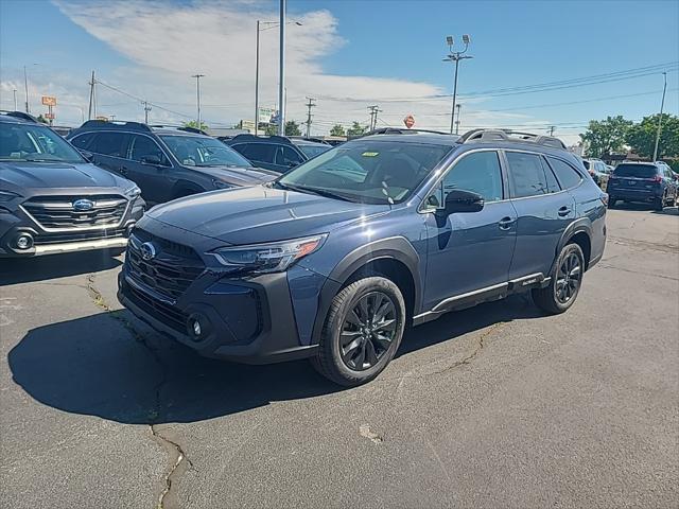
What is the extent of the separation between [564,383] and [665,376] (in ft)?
3.20

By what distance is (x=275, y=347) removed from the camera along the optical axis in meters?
3.28

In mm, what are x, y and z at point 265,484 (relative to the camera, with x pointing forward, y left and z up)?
(2691, 367, -1142)

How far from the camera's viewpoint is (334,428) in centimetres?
325

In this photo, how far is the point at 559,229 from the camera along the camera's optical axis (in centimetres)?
550

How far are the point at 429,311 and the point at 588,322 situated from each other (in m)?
2.42

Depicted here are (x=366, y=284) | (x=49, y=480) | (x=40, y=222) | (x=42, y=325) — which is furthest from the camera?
(x=40, y=222)

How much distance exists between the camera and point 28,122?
732 centimetres

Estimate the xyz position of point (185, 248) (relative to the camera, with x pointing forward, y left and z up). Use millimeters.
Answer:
(3400, 970, 37)

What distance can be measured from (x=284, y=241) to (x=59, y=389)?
176 cm

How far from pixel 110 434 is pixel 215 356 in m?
0.70

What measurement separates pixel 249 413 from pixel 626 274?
707 cm

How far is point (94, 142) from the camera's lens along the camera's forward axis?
397 inches

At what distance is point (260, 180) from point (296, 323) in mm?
5287

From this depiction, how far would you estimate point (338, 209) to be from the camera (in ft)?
12.6

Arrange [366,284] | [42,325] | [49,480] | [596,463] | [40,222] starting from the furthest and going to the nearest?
[40,222]
[42,325]
[366,284]
[596,463]
[49,480]

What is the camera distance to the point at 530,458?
308cm

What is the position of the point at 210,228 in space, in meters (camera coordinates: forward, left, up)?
(3.48, 0.83, 0.17)

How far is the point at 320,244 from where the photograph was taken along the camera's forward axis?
11.2 feet

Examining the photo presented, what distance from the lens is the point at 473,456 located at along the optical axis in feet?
10.0

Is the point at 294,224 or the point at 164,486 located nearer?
the point at 164,486

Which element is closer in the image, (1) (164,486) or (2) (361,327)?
(1) (164,486)

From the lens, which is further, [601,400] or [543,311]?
[543,311]
